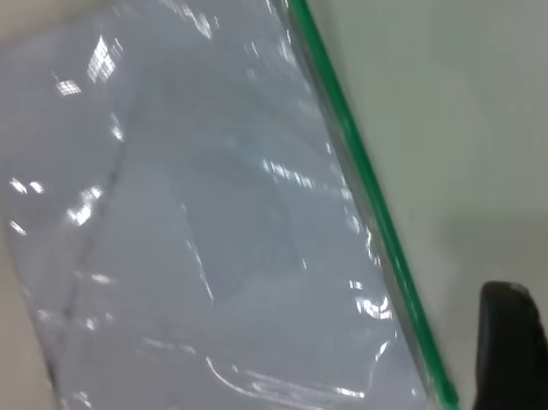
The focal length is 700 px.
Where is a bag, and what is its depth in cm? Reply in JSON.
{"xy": [207, 203], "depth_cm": 44.8}
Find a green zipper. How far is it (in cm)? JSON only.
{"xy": [345, 134], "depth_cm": 44.6}
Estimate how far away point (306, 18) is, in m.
0.454
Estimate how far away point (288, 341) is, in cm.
43.5
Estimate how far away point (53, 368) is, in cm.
44.4
